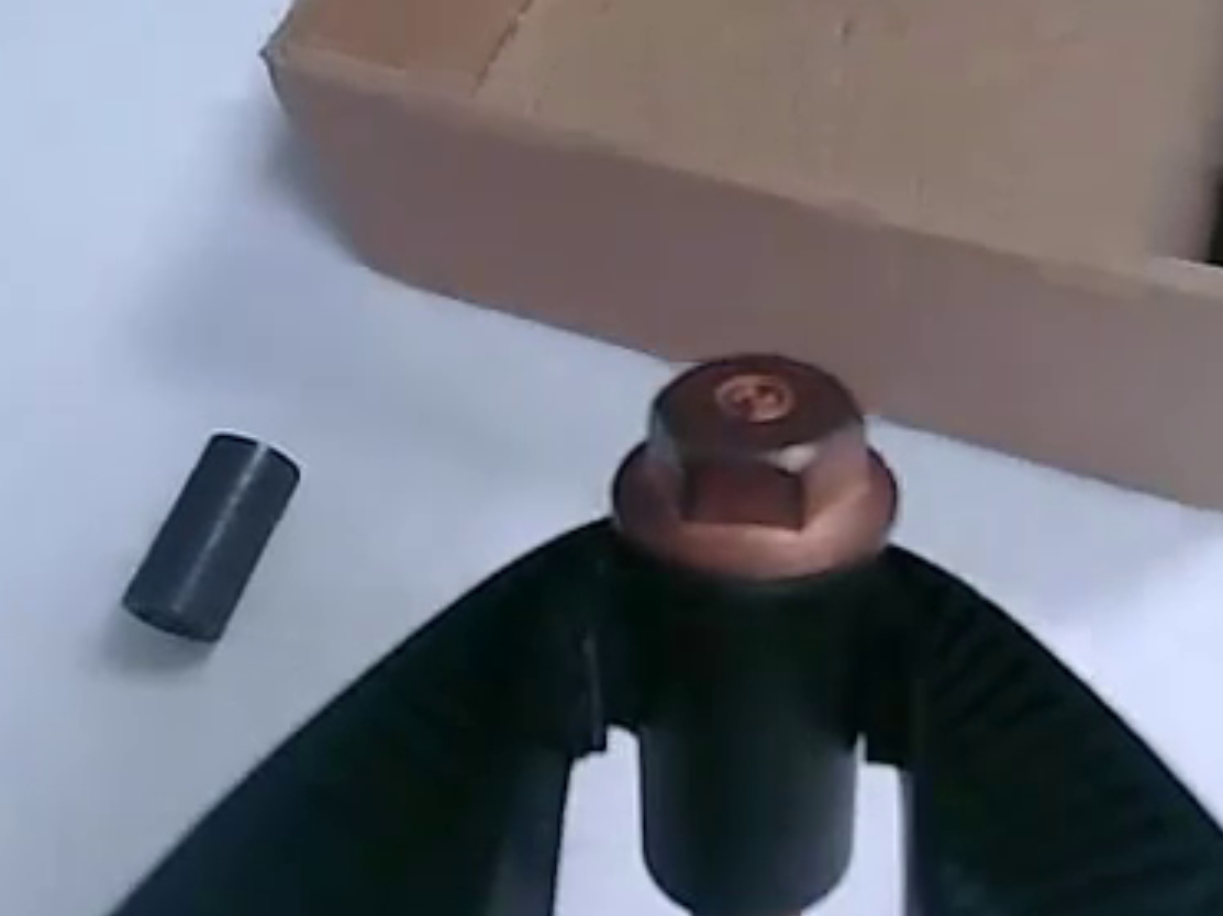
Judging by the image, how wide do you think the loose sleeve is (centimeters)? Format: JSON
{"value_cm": 1.7}

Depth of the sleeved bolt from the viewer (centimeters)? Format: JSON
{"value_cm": 11.4}

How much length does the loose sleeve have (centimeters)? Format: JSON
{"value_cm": 3.6}

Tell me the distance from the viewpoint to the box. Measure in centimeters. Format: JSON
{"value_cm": 25.2}

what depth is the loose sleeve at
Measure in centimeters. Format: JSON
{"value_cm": 25.9}

